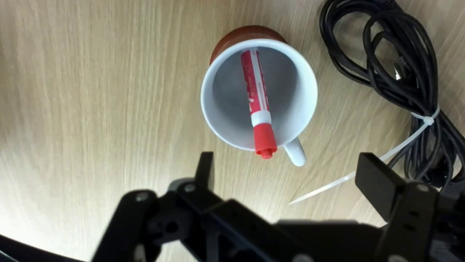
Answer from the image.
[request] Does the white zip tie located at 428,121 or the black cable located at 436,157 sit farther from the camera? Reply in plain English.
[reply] I think the black cable.
